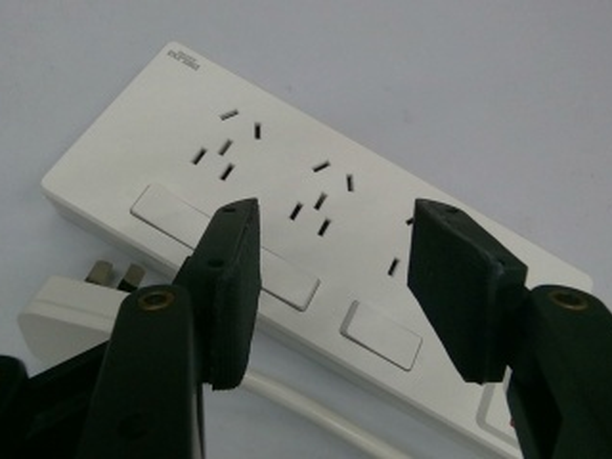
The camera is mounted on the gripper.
larger camera distance the surface at (482, 303) or the surface at (595, 182):
the surface at (595, 182)
the surface at (475, 92) / the surface at (113, 255) distance:
20.6cm
range to the surface at (23, 50):
19.3cm
sensor-to-surface at (113, 255) distance:
16.8cm
d(the surface at (595, 182), the surface at (482, 303)):
19.8cm
range to the surface at (475, 92):
23.4cm
